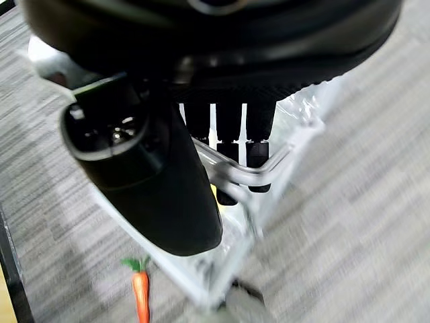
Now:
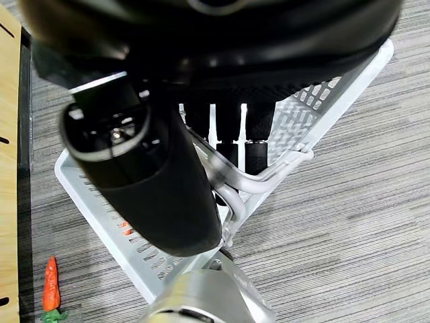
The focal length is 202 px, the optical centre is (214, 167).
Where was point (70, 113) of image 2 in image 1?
on the gripper
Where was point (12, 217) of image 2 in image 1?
out of view
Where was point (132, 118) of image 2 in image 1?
on the gripper
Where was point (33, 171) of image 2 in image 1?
[27, 280]
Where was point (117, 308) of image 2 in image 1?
out of view
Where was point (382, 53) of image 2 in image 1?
hidden
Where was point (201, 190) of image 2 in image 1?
on the gripper
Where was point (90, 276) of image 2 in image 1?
out of view
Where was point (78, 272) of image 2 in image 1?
out of view
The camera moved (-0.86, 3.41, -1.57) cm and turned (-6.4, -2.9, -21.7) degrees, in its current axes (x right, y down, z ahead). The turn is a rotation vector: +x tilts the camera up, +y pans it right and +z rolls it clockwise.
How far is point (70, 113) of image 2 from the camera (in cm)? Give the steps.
Same point in image 1: it moves with the camera, so can't triangulate
Depth ≈ 5.2 cm
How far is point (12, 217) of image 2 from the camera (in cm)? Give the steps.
Same point in image 1: out of view, so can't triangulate
Depth ≈ 56.0 cm
